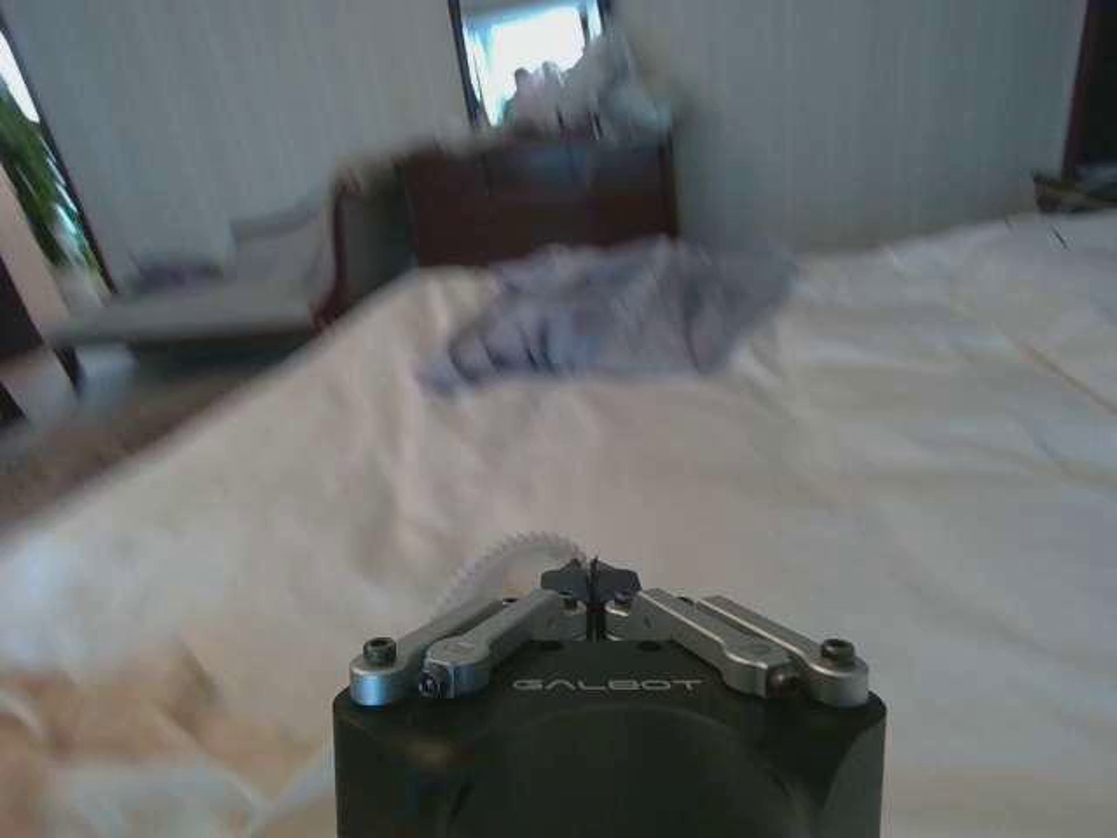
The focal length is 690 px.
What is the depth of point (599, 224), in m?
2.83
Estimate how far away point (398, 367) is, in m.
1.04
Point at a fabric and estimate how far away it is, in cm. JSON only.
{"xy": [650, 306], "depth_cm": 94.8}
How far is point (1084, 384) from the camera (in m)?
0.65
